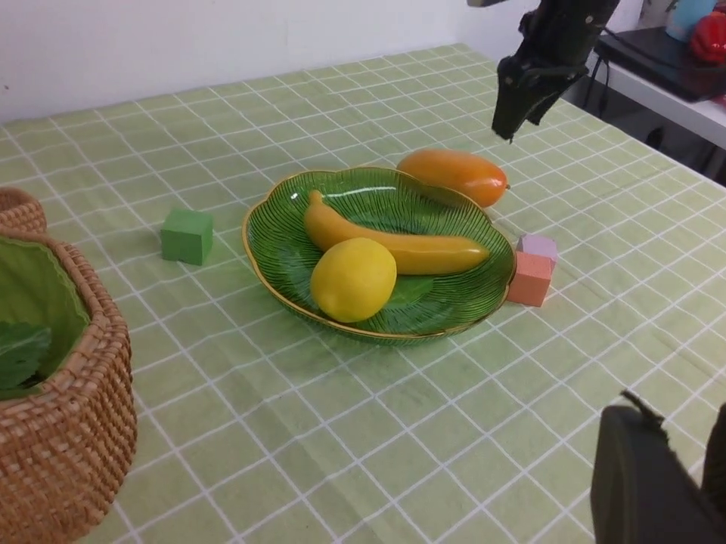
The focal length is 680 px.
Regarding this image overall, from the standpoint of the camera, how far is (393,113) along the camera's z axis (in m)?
0.956

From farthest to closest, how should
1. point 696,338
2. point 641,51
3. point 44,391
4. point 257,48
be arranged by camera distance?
point 641,51
point 257,48
point 696,338
point 44,391

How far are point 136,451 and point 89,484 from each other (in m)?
0.066

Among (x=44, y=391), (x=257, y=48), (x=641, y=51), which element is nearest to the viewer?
(x=44, y=391)

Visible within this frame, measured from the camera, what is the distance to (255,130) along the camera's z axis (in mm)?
854

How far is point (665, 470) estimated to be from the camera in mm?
87

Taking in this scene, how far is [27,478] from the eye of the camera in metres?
0.365

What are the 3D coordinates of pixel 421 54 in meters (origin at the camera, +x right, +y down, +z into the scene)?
(0.099, -0.366, 1.148)

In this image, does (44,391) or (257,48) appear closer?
(44,391)

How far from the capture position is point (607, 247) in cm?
77.5

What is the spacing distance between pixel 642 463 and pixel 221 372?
18.93 inches

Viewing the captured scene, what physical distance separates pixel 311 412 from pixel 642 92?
38.22 inches

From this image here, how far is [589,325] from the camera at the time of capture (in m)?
0.665

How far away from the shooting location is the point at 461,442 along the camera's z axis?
530mm

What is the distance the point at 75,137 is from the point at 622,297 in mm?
615

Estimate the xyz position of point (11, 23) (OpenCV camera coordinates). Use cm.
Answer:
(-34.5, -24.5, 70.8)

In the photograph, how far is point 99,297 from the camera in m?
0.414

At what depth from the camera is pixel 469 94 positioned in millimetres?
1050

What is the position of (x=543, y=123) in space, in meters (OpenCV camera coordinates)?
(0.272, -0.225, 1.017)

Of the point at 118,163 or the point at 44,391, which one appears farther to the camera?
the point at 118,163

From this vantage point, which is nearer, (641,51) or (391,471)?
(391,471)

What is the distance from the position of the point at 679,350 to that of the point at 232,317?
0.426 m

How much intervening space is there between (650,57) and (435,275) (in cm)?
84.5
